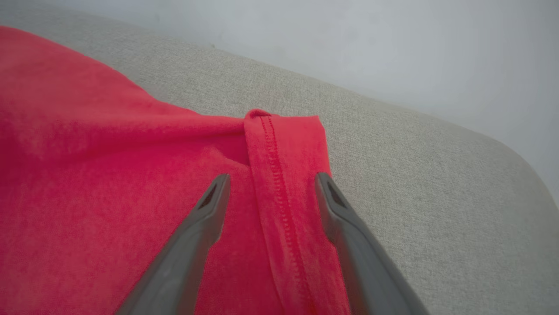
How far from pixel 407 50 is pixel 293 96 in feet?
0.786

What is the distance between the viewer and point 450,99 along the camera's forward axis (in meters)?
0.366

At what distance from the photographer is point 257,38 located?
342mm

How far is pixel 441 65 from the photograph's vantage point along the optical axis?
1.055 ft

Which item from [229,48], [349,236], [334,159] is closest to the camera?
[349,236]

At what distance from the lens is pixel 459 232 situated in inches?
6.47

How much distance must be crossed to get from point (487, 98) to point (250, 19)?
0.413 m

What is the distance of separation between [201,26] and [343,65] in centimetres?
24.0

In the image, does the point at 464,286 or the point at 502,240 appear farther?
the point at 502,240

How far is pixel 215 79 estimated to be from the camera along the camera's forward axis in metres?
0.186

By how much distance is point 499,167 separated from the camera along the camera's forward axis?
23.2 cm

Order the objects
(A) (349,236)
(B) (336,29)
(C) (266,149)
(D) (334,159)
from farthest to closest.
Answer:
(B) (336,29) → (D) (334,159) → (C) (266,149) → (A) (349,236)

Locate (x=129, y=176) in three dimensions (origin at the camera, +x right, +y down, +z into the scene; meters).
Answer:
(-0.087, 0.002, 0.122)

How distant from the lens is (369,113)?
0.219 metres

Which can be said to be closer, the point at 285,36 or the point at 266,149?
the point at 266,149

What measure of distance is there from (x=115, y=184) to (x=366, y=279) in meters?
0.133

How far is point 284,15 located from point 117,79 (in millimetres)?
255

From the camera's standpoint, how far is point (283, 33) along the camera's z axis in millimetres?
329

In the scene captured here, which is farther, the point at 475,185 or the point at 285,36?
the point at 285,36

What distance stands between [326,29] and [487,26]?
21.4 cm

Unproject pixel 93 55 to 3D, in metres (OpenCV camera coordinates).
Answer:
(-0.153, -0.097, 0.166)

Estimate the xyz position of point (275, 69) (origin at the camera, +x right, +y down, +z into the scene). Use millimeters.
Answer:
(-5, -108, 220)

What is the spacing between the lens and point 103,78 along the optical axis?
0.501 ft
